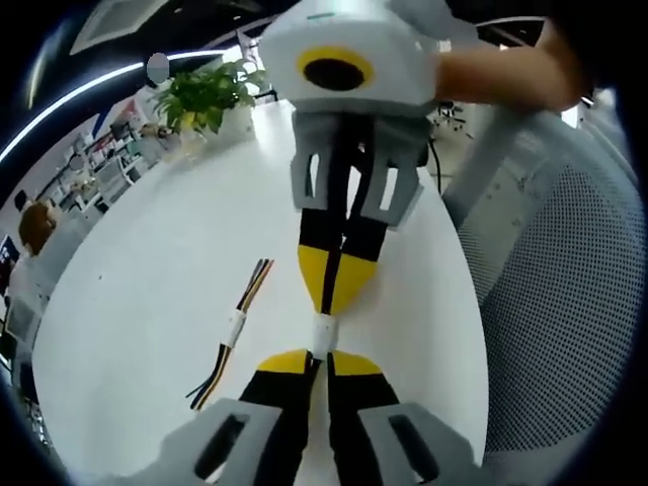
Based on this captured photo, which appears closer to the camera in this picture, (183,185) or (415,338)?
(415,338)

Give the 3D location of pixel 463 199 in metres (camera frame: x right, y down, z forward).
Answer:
(0.179, -0.065, 0.221)

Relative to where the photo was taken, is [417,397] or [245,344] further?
[245,344]

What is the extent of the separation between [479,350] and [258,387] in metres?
0.155

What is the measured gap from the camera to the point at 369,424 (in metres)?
0.046

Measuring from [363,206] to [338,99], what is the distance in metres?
0.060

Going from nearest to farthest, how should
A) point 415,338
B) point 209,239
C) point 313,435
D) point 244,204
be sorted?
1. point 313,435
2. point 415,338
3. point 209,239
4. point 244,204

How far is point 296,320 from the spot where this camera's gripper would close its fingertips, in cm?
4.6

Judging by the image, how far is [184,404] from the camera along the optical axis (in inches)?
4.63

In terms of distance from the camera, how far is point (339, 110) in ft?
0.328

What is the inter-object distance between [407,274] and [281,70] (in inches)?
6.92

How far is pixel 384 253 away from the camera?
0.654 feet

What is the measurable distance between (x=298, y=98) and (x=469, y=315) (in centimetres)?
19.3

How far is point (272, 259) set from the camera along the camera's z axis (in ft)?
0.708

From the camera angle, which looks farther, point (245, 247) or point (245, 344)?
point (245, 247)

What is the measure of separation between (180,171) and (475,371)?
2.636ft

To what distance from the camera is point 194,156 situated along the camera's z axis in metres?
0.590

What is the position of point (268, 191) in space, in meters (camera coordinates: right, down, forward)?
(-0.081, -0.092, 0.316)

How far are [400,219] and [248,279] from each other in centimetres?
15.4

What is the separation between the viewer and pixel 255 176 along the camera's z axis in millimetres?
368

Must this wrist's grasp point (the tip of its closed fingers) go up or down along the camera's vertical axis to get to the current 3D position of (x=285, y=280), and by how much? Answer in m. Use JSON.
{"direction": "up", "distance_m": 0.023}

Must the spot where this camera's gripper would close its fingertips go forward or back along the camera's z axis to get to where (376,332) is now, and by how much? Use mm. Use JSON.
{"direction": "forward", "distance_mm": 24}

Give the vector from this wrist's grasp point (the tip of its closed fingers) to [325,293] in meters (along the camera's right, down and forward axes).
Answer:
(0.005, -0.024, 0.013)

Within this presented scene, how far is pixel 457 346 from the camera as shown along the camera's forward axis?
0.126m

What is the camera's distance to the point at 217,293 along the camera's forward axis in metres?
0.196

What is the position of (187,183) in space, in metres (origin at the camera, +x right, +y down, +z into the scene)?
(-0.335, -0.170, 0.444)

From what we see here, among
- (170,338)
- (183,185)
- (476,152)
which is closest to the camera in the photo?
(170,338)
